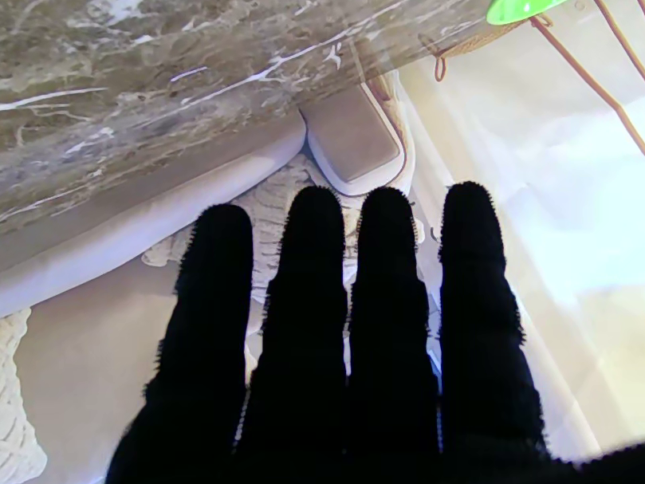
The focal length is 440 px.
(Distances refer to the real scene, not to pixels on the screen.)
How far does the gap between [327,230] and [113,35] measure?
0.614 feet

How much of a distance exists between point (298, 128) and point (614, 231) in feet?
1.453

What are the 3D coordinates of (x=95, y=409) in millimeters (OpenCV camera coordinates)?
(-230, 170, 478)

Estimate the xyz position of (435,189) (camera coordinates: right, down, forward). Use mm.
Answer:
(147, -68, 547)

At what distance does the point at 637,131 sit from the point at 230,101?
567 mm

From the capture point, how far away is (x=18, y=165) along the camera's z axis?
335mm

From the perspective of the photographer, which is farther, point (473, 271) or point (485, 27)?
point (485, 27)

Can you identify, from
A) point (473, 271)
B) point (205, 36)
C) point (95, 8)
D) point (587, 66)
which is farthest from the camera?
point (587, 66)

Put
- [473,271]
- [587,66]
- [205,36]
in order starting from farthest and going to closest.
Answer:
[587,66]
[205,36]
[473,271]

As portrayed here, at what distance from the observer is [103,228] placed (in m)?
0.498

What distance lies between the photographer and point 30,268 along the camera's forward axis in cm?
49.2

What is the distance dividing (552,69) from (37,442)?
76.3 centimetres

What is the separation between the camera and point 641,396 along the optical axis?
52.3cm

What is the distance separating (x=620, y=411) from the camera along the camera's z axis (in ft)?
1.678

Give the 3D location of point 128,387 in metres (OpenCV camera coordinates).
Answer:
(-0.199, 0.151, 0.483)

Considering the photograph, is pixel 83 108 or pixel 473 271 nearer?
pixel 473 271

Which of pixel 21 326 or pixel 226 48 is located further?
pixel 21 326

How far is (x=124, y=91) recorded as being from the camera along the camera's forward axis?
28.4 centimetres

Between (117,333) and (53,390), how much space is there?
0.079 meters

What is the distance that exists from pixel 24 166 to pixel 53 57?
6.18 inches

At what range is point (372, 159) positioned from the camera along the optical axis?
523mm

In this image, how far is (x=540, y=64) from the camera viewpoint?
0.581 metres

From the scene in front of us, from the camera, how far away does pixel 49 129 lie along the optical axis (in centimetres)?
29.7
